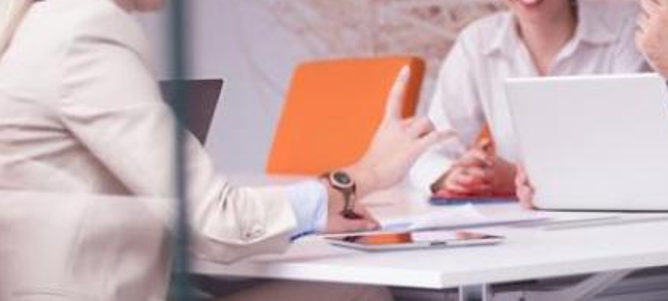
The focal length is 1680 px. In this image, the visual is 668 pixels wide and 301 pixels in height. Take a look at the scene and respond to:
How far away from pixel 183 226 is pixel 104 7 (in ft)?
0.37

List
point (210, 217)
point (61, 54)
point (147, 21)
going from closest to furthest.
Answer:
point (147, 21) → point (61, 54) → point (210, 217)

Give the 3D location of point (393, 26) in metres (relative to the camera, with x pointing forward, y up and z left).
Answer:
(5.80, 0.43, -0.21)

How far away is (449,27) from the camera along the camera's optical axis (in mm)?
5617

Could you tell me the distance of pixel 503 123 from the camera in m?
3.92

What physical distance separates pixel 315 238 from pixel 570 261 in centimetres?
52

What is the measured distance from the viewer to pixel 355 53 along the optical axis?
592cm

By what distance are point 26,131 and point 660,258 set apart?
4.33 ft

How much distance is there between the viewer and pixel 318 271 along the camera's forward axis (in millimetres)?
2051

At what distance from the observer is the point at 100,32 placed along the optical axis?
846mm

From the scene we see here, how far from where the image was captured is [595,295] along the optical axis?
7.10 ft

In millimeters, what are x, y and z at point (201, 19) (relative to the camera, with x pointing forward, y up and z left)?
(754, 58, 59)

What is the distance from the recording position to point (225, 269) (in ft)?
3.96

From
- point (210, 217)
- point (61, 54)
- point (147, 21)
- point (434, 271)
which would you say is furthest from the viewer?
point (434, 271)

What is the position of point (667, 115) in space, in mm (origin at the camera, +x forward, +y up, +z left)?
(2697, 56, -542)

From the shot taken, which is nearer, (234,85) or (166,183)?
(166,183)

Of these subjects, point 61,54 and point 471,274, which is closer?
point 61,54

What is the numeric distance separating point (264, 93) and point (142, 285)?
2.64 feet

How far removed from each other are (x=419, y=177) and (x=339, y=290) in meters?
1.18

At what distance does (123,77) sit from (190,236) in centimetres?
9

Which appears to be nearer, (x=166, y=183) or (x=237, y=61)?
(x=166, y=183)

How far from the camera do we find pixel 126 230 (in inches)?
33.6

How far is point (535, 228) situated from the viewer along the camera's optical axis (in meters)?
2.62
